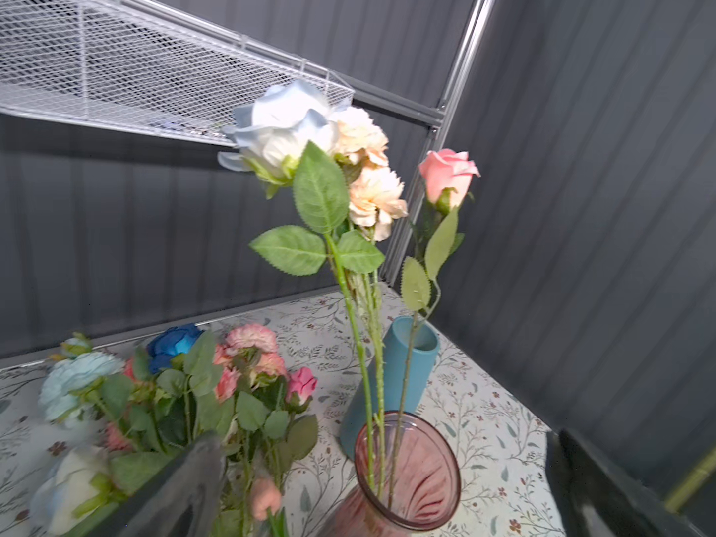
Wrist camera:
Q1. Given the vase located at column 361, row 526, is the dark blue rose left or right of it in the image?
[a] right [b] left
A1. [b]

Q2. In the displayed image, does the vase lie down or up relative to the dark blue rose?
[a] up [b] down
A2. [b]

